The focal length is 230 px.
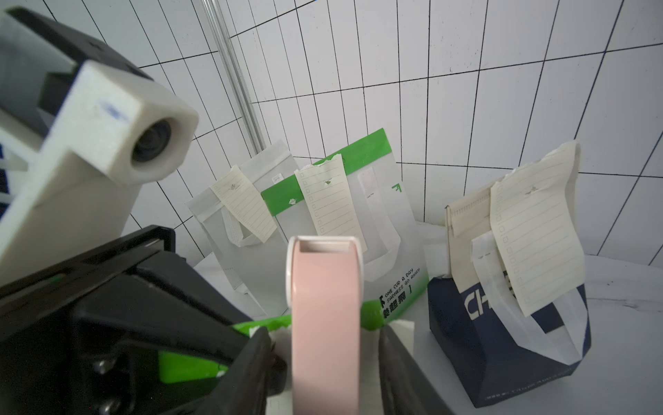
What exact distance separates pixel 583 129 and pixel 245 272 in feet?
1.84

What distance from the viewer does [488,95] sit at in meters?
0.38

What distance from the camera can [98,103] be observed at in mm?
67

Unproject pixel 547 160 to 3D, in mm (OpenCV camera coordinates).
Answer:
(177, -34, 181)

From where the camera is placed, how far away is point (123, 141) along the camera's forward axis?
0.229 ft

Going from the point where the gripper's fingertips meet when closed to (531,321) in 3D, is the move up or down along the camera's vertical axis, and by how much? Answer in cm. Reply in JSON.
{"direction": "down", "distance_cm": 4.8}

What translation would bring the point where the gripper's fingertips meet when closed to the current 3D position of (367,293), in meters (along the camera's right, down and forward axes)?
(0.065, 0.064, 0.238)

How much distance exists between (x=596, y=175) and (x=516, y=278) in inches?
12.09

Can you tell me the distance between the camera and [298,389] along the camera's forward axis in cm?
7.4

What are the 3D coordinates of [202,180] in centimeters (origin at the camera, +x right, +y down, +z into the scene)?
(-33.8, -7.3, 65.7)

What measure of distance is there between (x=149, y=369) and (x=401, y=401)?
10.4cm

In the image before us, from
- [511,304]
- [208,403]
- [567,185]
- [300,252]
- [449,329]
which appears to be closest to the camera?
[208,403]

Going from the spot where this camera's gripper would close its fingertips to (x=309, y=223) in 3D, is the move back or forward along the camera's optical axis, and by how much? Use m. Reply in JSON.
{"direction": "forward", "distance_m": 0.199}

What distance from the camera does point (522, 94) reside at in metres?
0.36

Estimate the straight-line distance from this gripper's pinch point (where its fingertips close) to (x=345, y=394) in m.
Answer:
0.02

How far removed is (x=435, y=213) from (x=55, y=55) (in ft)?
1.96

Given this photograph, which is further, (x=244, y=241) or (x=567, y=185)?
(x=244, y=241)

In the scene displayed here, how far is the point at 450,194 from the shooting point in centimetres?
50.6

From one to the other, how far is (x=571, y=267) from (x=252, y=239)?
1.319ft

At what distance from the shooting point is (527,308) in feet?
0.70

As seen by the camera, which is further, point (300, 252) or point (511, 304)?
point (511, 304)

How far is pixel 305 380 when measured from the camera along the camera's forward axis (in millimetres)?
74

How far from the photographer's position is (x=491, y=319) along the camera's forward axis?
0.22 meters

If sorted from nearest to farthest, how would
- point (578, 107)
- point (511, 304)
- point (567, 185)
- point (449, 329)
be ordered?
point (567, 185) < point (511, 304) < point (449, 329) < point (578, 107)

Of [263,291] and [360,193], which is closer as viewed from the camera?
[360,193]

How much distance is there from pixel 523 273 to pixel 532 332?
5.3 cm

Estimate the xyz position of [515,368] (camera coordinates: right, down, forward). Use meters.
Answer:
(0.197, 0.153, 0.235)
